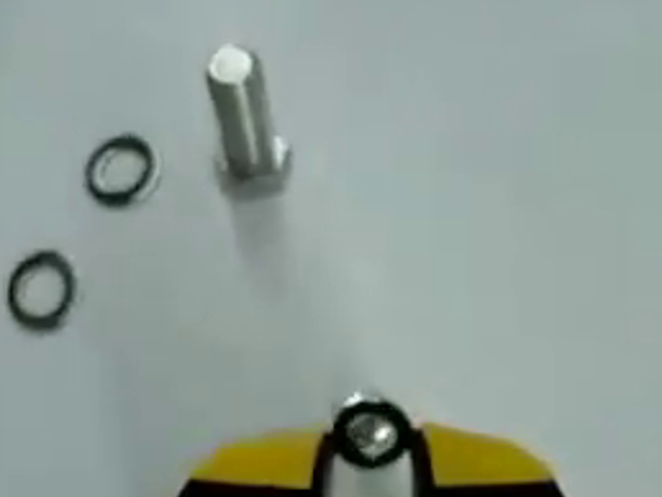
Distance, the surface at (653, 124) to the large upright bolt at (245, 116)?
Answer: 21 cm or so.
Report the depth value at the large upright bolt at (245, 116).
Answer: The large upright bolt at (245, 116) sits about 18 cm away.
How long would a straight line from the surface at (311, 67) to the surface at (483, 67) be?
Answer: They're about 9 cm apart.
The surface at (311, 67) — depth?
Answer: It's 25 cm away.
I want to know how far the surface at (250, 475) is from the camera.
Answer: I'd say 9 cm.
From the camera's point of view, how much farther is the surface at (501, 370) than the surface at (355, 447)?
Answer: The surface at (501, 370) is 7 cm farther back.
Give the depth of the surface at (653, 124) relative to the camera.
Answer: About 24 cm.
